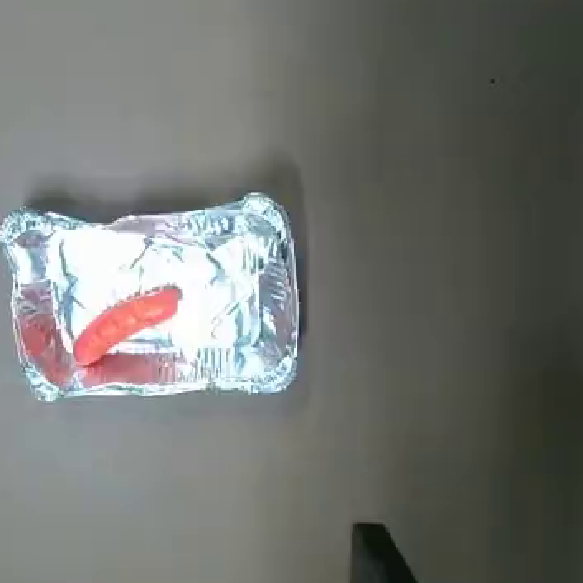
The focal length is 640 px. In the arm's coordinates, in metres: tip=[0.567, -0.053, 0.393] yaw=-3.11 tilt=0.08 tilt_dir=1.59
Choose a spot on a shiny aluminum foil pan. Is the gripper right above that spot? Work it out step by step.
Shiny aluminum foil pan: at (256, 250)
Going straight down, the gripper lands at: (198, 290)
Error right in the image ≈ 0.046 m
Error up in the image ≈ 0.034 m
Image right, in the arm's axes = (cos(yaw), sin(yaw)) = (cos(-3.11), sin(-3.11)) = (-1.000, -0.032)
Image up, in the arm's axes = (-sin(yaw), cos(yaw)) = (0.032, -1.000)
Move = error right · image right + error up · image up = 0.046 · (-1.000, -0.032) + 0.034 · (0.032, -1.000) = (-0.045, -0.035) m
Target = tip + move = (0.567, -0.053) + (-0.045, -0.035) = (0.522, -0.088) m
Length of the move = √((-0.045)² + (-0.035)²) = 0.057 m
Lined up (within 0.02 m)? 0.057 ≥ 0.02, so no
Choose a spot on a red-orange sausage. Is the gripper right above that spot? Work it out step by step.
Red-orange sausage: at (127, 326)
Going straight down, the gripper lands at: (198, 290)
Error right in the image ≈ -0.059 m
Error up in the image ≈ -0.028 m
Image right, in the arm's axes = (cos(yaw), sin(yaw)) = (cos(-3.11), sin(-3.11)) = (-1.000, -0.032)
Image up, in the arm's axes = (-sin(yaw), cos(yaw)) = (0.032, -1.000)
Move = error right · image right + error up · image up = -0.059 · (-1.000, -0.032) + (-0.028) · (0.032, -1.000) = (0.058, 0.030) m
Target = tip + move = (0.567, -0.053) + (0.058, 0.030) = (0.625, -0.023) m
Length of the move = √(0.058² + 0.030²) = 0.065 m
Lined up (within 0.02 m)? 0.065 ≥ 0.02, so no
